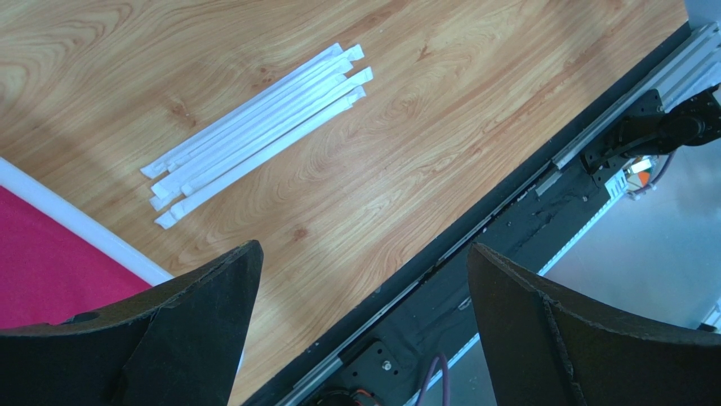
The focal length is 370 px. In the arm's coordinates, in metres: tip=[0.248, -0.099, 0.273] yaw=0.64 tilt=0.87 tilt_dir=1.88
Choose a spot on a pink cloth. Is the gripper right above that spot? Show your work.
Pink cloth: pixel (42, 263)
Spot straight below the gripper: (276, 207)
Offset right in the image ≈ -0.173 m
Offset up in the image ≈ -0.030 m
Image right, in the arm's axes = (cos(yaw), sin(yaw)) = (cos(0.64), sin(0.64)) = (0.802, 0.597)
Image up, in the arm's axes = (-sin(yaw), cos(yaw)) = (-0.597, 0.802)
Move = offset right · image right + offset up · image up = -0.173 · (0.802, 0.597) + (-0.030) · (-0.597, 0.802) = (-0.121, -0.127) m
Target = tip + move = (0.248, -0.099) + (-0.121, -0.127) = (0.127, -0.226) m
Distance to move = √((-0.121)² + (-0.127)²) = 0.175 m
Lined up (within 0.02 m)? 0.175 ≥ 0.02, so no
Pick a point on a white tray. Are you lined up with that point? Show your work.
White tray: pixel (76, 221)
Spot straight below the gripper: (276, 207)
Offset right in the image ≈ -0.146 m
Offset up in the image ≈ 0.000 m
Image right, in the arm's axes = (cos(yaw), sin(yaw)) = (cos(0.64), sin(0.64)) = (0.802, 0.597)
Image up, in the arm's axes = (-sin(yaw), cos(yaw)) = (-0.597, 0.802)
Move = offset right · image right + offset up · image up = -0.146 · (0.802, 0.597) + 0.000 · (-0.597, 0.802) = (-0.117, -0.087) m
Target = tip + move = (0.248, -0.099) + (-0.117, -0.087) = (0.131, -0.186) m
Distance to move = √((-0.117)² + (-0.087)²) = 0.146 m
Lined up (within 0.02 m)? 0.146 ≥ 0.02, so no
